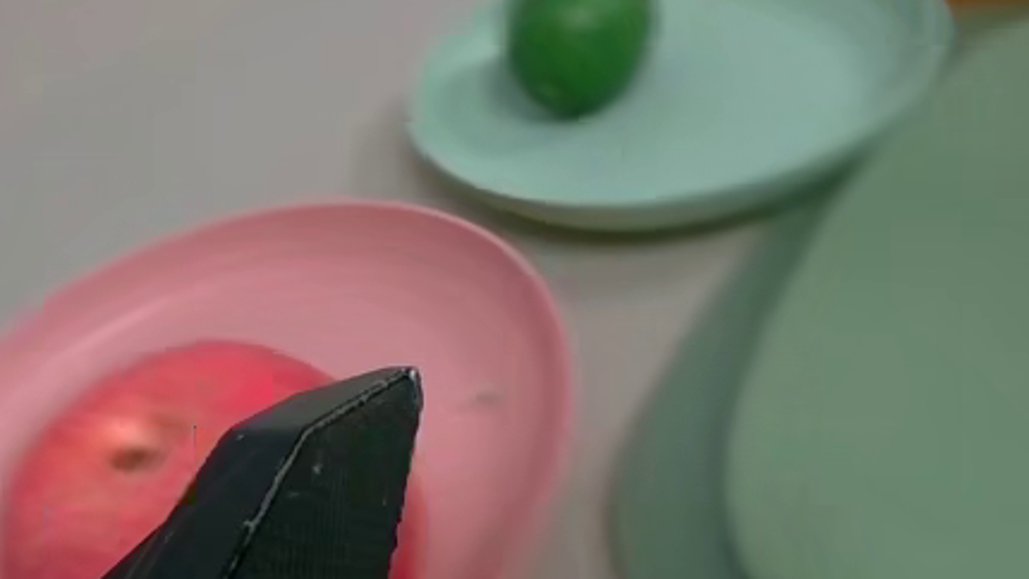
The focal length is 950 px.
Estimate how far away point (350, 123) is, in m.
0.374
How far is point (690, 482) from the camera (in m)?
0.228
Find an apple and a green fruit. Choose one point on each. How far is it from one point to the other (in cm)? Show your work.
Apple: pixel (106, 470), depth ~ 18.4 cm
Green fruit: pixel (585, 13), depth ~ 33.0 cm
Gap across the image ~ 15.9 cm
Depth gap = 33.0 - 18.4 = 14.6 cm
Straight-line distance = sqrt(gap across the image**2 + depth gap**2) = sqrt(15.9**2 + 14.6**2) = 21.6 cm
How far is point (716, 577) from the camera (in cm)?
20.9
